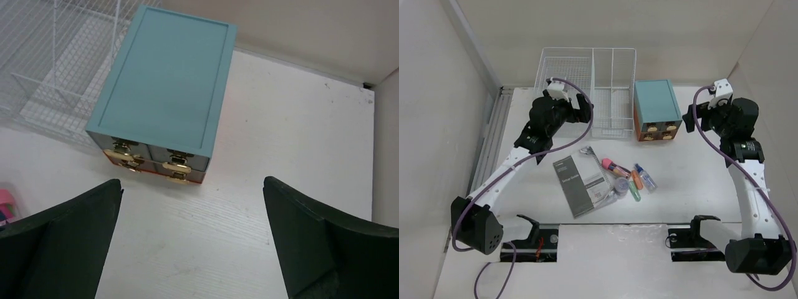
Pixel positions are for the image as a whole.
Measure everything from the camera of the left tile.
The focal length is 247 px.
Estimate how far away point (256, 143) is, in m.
0.48
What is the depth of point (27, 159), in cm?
43.4
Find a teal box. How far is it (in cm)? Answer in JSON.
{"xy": [168, 81], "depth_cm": 34.2}
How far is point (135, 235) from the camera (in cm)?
40.2
